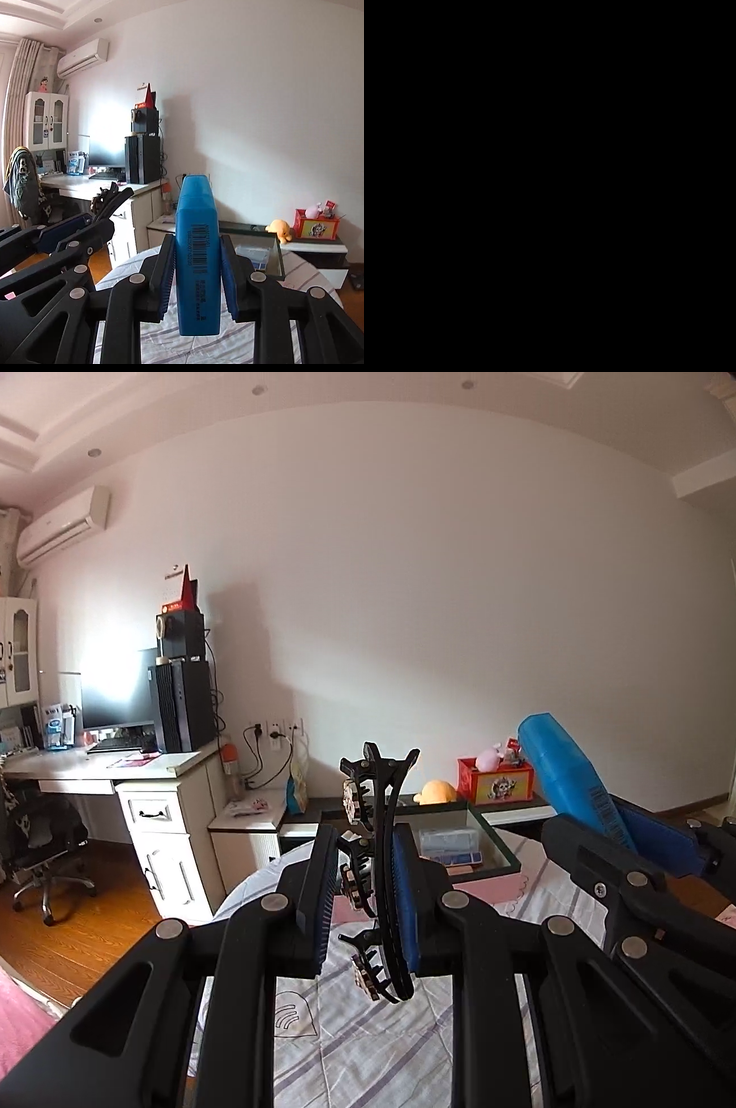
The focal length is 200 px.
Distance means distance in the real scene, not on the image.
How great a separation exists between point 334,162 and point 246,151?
73.3 cm

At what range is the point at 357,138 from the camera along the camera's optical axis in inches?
43.70

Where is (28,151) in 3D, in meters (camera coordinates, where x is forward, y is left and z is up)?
(1.376, 1.364, 0.287)

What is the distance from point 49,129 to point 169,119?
1.511 meters

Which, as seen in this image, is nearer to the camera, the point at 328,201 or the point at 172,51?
the point at 328,201

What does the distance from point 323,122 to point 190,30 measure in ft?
4.680

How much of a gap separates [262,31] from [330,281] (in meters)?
2.050

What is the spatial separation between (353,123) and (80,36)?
318.3 centimetres

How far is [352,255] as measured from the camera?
1.209 m

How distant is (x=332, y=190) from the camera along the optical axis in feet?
4.113

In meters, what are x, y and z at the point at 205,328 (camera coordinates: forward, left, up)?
(0.087, -0.011, -0.079)

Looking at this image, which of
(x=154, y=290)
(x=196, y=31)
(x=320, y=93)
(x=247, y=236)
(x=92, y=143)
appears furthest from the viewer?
(x=92, y=143)

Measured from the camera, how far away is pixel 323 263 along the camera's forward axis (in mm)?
1026

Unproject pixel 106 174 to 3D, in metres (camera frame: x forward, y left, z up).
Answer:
(1.826, 0.723, 0.075)

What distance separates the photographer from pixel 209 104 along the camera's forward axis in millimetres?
1535

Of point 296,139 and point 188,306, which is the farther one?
point 296,139

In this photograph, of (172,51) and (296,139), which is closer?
(296,139)

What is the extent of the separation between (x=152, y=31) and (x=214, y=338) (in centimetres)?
228.1

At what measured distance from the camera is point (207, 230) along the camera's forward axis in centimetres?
10.7

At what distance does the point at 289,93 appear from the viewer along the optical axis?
4.225ft

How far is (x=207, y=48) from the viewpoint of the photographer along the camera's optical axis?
1.460 m

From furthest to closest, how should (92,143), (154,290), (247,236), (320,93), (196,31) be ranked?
(92,143) > (196,31) > (320,93) > (247,236) > (154,290)

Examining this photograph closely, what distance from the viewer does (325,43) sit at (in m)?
1.061
